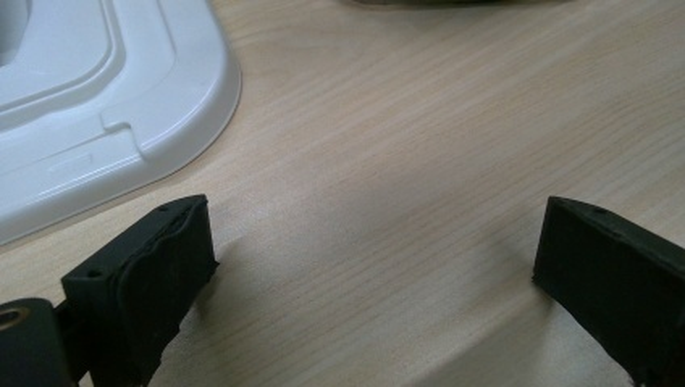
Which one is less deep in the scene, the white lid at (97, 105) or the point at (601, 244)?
the point at (601, 244)
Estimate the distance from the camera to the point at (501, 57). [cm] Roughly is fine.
14cm
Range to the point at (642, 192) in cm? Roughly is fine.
11cm
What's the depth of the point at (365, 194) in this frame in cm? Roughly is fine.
11cm
